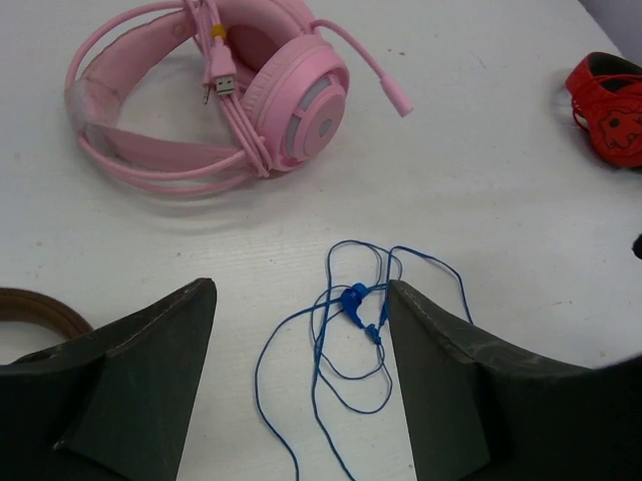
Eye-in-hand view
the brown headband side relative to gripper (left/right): left
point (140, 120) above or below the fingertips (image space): above
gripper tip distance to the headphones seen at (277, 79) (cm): 17.5
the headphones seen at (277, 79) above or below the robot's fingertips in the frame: above
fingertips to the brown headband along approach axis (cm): 3.9
